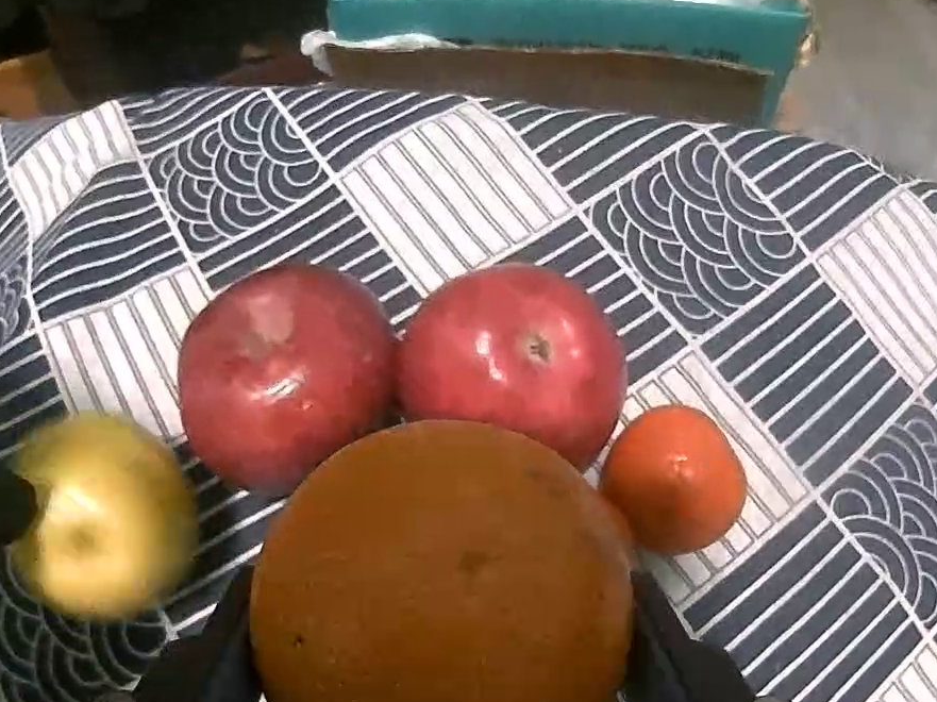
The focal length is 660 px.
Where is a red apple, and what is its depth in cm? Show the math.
Pixel: (509, 346)
Opposite edges: (410, 324), (625, 387)
Apparent span = √((625 − 410)² + (387 − 324)²) = 224 px
Actual span ≈ 6.6 cm
Distance = focal length × actual span ÷ apparent span = 660 × 6.6 ÷ 224 = 19.4 cm
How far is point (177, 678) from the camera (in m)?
0.080
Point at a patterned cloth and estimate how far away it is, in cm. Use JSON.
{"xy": [935, 379], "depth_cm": 22.1}
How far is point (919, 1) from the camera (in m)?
1.007
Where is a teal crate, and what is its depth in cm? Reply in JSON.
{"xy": [764, 38], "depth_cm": 37.0}
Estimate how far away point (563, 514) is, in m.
0.092
